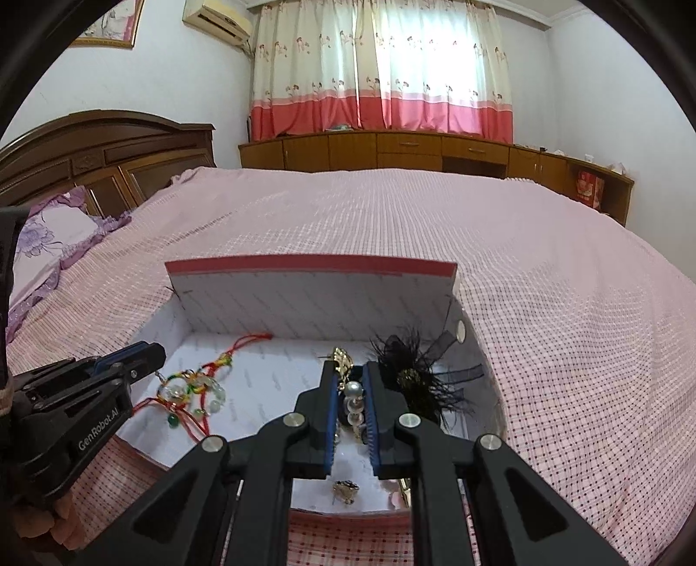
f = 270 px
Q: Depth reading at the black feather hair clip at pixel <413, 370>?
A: 15.8 cm
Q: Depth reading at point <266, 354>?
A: 23.4 cm
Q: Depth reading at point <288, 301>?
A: 23.1 cm
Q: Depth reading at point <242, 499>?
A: 4.4 cm
